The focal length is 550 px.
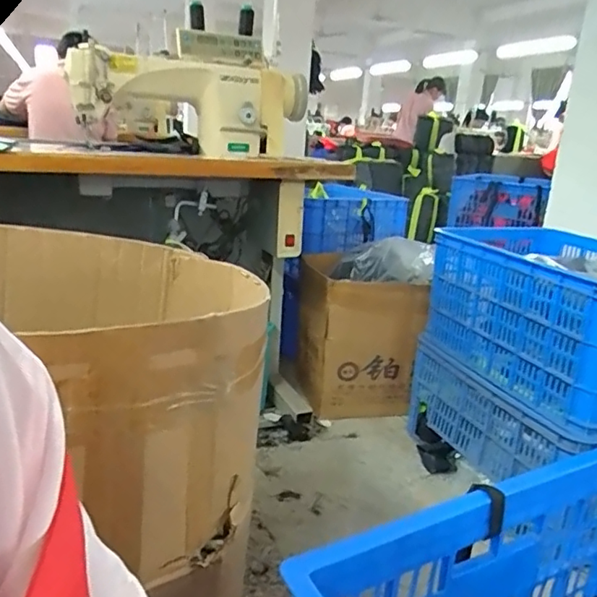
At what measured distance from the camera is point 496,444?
1234 mm

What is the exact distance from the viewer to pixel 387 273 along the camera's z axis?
164.5 cm

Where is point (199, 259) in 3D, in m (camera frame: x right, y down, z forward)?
(-0.166, -0.065, 0.924)

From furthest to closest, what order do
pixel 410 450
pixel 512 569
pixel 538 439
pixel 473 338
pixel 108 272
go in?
pixel 410 450
pixel 473 338
pixel 538 439
pixel 108 272
pixel 512 569

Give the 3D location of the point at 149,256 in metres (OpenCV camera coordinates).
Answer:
(-0.262, -0.073, 0.968)

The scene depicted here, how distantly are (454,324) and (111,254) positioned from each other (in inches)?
33.17

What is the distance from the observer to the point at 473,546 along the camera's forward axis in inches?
27.38

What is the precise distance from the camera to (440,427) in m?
1.412

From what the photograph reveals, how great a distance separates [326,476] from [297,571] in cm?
84.8

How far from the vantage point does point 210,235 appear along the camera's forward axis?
1.636m

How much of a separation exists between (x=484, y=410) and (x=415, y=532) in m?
0.728

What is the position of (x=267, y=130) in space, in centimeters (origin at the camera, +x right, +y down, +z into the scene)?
(-7.7, -42.0, 137.6)

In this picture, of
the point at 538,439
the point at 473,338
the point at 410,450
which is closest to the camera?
the point at 538,439

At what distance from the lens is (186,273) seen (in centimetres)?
94.8

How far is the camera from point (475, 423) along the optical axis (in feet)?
4.267

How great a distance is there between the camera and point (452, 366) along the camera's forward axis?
4.515 ft

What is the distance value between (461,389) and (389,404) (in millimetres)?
351

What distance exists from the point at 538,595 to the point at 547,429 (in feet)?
1.309

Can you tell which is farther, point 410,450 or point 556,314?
point 410,450

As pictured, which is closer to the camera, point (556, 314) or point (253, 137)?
point (556, 314)

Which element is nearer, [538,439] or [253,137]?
[538,439]

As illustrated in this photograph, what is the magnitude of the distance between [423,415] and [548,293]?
548 mm

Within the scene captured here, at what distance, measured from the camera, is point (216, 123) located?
52.57 inches
